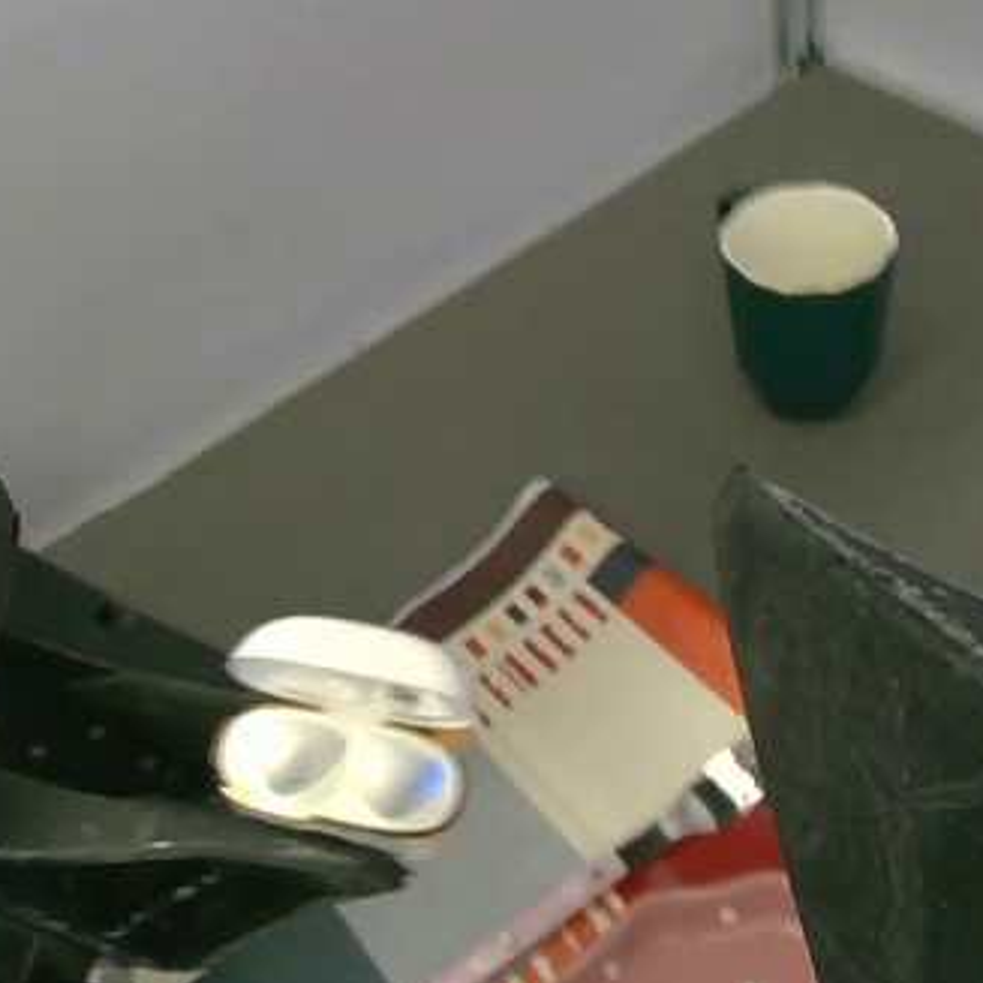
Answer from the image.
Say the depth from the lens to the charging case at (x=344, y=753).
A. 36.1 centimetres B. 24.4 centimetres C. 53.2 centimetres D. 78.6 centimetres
B

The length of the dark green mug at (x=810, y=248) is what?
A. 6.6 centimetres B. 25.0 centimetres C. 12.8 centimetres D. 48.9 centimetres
C

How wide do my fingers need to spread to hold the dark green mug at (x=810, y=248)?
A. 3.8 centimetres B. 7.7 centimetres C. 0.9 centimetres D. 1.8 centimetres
B

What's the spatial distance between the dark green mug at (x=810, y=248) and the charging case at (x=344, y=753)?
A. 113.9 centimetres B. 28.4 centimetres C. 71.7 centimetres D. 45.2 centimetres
D

